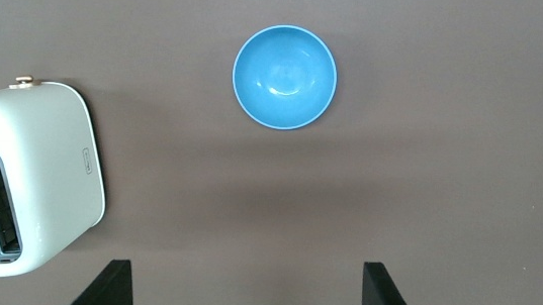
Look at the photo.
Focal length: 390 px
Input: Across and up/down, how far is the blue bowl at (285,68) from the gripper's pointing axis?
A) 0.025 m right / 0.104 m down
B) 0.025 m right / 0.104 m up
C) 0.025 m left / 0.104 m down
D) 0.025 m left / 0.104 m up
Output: B
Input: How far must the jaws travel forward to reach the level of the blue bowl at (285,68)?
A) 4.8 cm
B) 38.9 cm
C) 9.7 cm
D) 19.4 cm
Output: B
